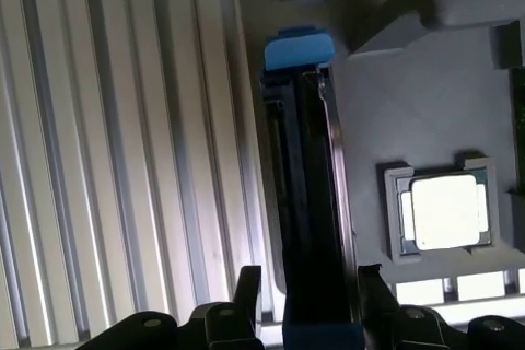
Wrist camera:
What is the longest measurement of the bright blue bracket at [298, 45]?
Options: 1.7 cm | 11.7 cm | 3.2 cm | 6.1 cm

1.7 cm

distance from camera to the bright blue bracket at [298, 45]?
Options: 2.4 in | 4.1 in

4.1 in

